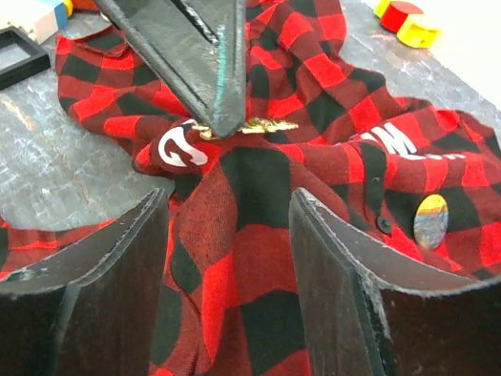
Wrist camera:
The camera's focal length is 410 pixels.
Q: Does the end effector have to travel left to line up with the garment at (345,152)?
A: no
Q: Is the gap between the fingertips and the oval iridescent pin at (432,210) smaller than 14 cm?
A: no
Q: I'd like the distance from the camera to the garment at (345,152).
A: 26.1 cm
